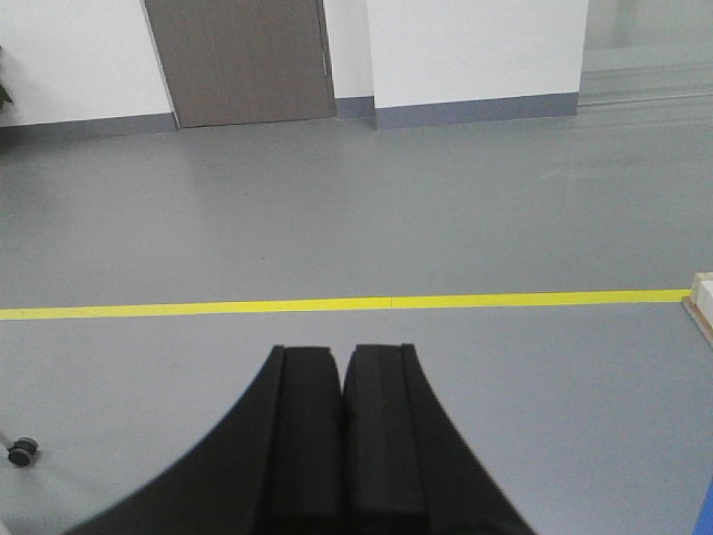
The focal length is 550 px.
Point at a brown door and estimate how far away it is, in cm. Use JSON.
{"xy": [240, 58], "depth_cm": 292.2}
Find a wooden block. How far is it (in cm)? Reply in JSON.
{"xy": [702, 302], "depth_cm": 135.1}
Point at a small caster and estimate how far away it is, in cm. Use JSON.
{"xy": [19, 451], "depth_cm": 120.4}
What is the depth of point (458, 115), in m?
2.692
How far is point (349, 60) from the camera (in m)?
2.853
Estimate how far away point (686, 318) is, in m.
1.375
